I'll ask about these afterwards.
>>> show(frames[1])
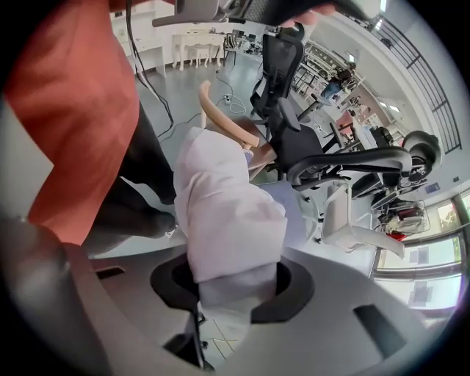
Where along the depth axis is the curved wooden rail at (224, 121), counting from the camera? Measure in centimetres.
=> around 31.5 cm
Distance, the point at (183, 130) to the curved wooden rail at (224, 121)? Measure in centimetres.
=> around 104.5 cm
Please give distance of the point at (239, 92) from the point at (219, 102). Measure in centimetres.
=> around 51.5 cm
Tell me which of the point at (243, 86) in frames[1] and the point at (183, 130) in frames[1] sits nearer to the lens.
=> the point at (183, 130) in frames[1]
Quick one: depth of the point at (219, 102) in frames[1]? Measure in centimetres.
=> around 137.5 cm
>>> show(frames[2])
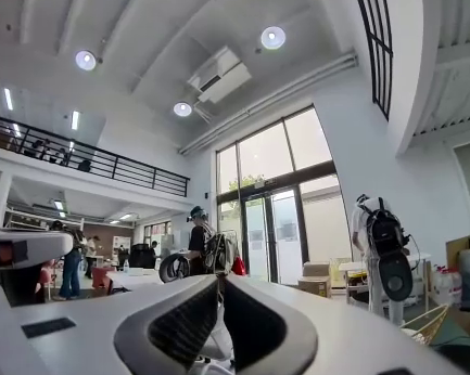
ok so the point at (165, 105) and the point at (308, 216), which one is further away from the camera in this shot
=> the point at (165, 105)
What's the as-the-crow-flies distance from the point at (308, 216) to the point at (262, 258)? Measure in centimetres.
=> around 160.3 cm
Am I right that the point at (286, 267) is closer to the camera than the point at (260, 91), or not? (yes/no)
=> yes
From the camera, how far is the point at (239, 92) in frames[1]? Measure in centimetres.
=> around 155.8 cm
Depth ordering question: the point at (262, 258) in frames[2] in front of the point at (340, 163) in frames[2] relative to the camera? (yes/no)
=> no
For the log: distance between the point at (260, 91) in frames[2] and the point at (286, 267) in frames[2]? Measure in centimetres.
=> around 487.0 cm
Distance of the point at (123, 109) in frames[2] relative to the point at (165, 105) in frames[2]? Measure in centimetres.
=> around 149.0 cm
